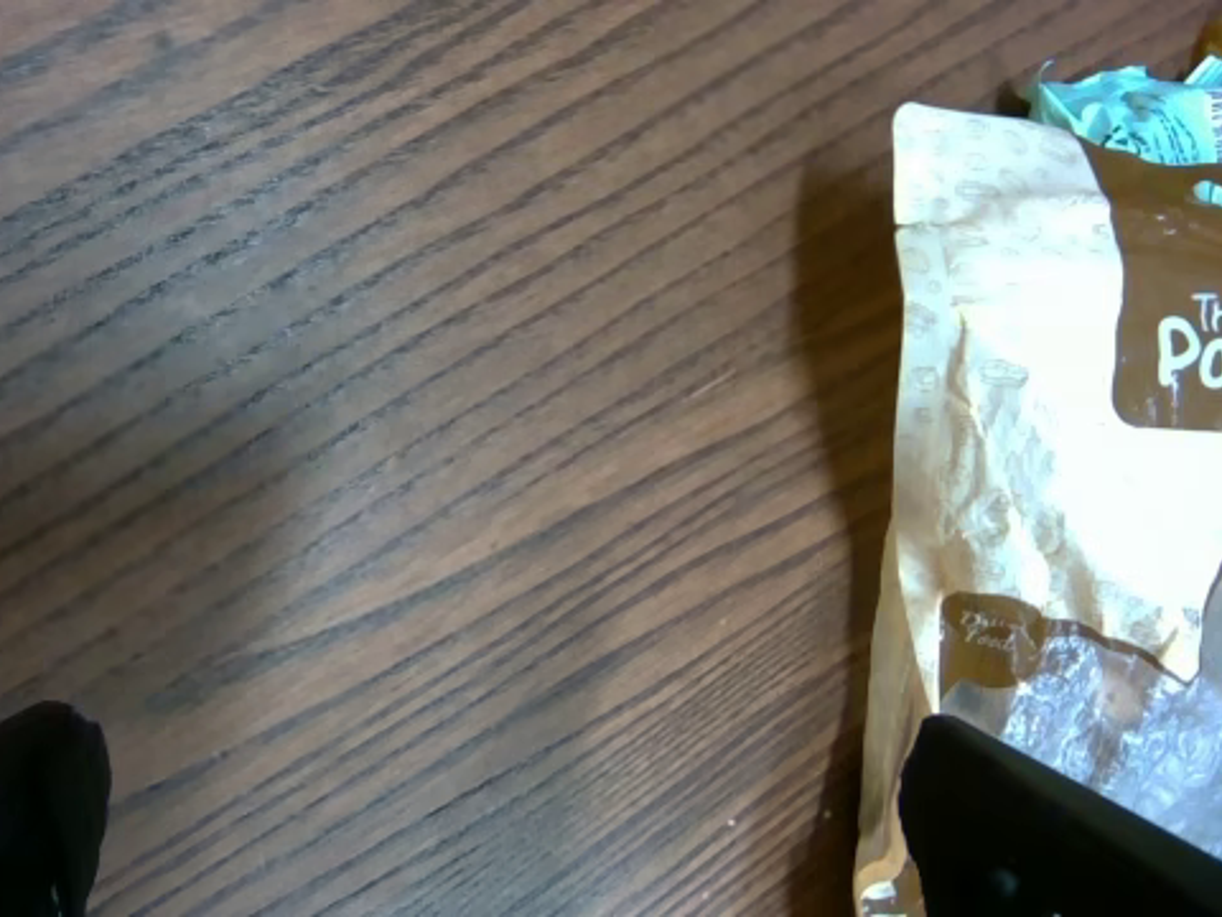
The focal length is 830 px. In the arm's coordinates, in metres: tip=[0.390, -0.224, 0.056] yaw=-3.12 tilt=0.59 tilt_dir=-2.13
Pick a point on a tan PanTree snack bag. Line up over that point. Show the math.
Tan PanTree snack bag: pixel (1098, 447)
Spot straight below the gripper: (369, 646)
Gap right in the picture ~ 0.133 m
Gap up in the picture ~ 0.040 m
Picture right, in the arm's axes = (cos(yaw), sin(yaw)) = (cos(-3.12), sin(-3.12)) = (-1.000, -0.022)
Picture up, in the arm's axes = (-sin(yaw), cos(yaw)) = (0.022, -1.000)
Move = gap right * picture right + gap up * picture up = 0.133 * (-1.000, -0.022) + 0.040 * (0.022, -1.000) = (-0.132, -0.043) m
Goal = tip + move = (0.390, -0.224) + (-0.132, -0.043) = (0.258, -0.267) m
Length of the move = sqrt((-0.132)**2 + (-0.043)**2) = 0.139 m
Lined up before the move (within 0.02 m)? 0.139 >= 0.02, so no
